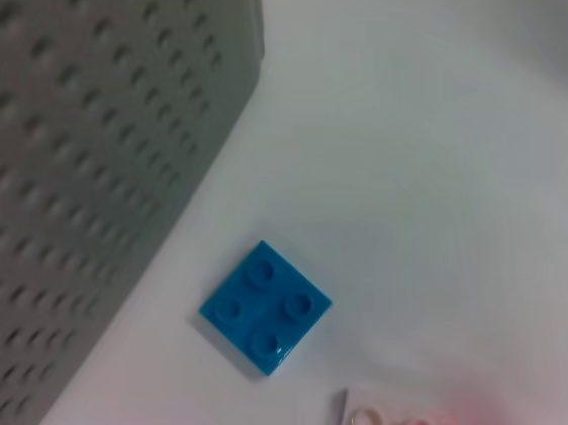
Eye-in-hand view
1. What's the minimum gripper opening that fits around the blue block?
Around 30 millimetres.
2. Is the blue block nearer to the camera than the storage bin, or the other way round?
The storage bin.
